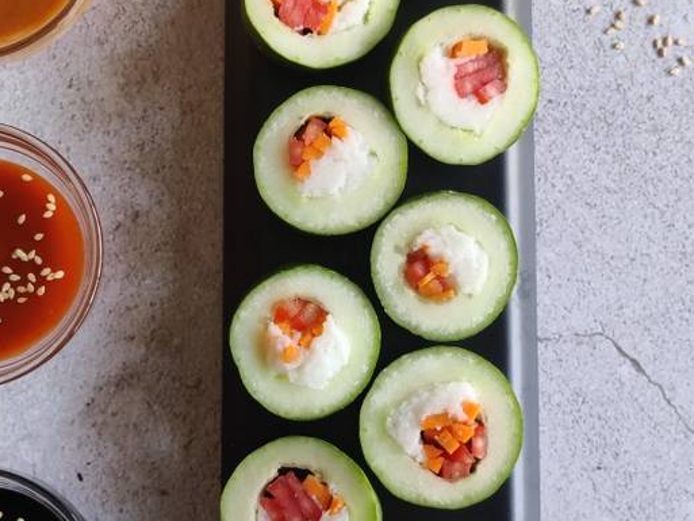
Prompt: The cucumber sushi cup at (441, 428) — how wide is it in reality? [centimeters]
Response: around 4.2 centimeters

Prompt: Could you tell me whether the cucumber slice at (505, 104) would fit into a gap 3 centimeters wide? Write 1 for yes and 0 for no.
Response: 0

